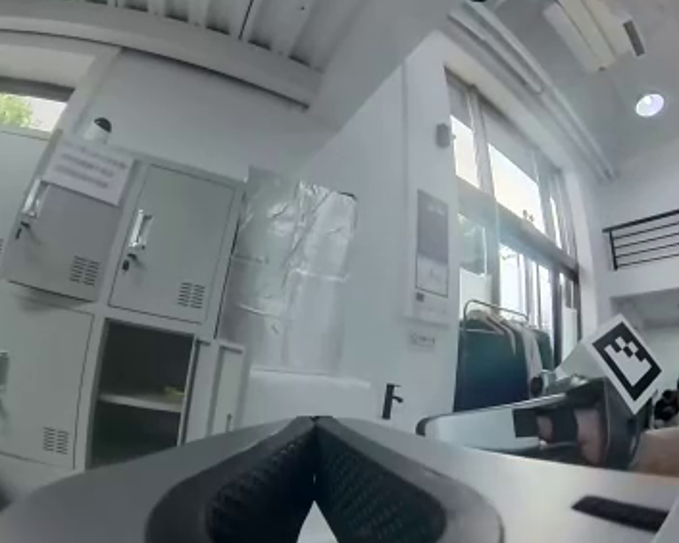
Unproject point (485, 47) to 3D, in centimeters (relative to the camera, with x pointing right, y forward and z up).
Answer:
(195.8, 306.4, 288.1)

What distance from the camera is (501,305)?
2677mm

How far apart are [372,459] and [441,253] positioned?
1.973 metres

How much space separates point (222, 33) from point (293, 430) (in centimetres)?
191.7

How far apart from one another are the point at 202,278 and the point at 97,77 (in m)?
1.296

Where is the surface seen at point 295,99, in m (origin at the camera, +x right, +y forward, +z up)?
(-0.242, 1.540, 1.013)

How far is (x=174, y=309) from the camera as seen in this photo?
0.701 metres

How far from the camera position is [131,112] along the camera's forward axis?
1081 mm

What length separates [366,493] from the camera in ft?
0.251

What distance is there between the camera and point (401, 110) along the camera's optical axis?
80.45 inches

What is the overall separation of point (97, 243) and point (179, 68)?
1.235m

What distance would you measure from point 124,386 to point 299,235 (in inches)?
30.59

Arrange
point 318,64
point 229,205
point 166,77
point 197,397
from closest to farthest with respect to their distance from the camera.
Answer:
1. point 197,397
2. point 229,205
3. point 166,77
4. point 318,64

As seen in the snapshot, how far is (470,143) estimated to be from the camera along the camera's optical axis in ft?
10.092

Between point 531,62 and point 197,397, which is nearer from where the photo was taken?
point 197,397

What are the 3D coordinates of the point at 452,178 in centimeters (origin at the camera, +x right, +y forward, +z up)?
(89.8, 217.8, 72.8)

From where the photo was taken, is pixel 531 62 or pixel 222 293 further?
pixel 531 62

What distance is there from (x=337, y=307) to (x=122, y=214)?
75.1 centimetres

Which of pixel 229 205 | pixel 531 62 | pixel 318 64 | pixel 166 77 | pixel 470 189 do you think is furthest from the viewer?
pixel 531 62

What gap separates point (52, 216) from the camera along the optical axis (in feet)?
1.712

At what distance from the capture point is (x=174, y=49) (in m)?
1.149

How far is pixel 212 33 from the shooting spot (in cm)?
123.8

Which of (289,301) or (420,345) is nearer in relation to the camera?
(289,301)
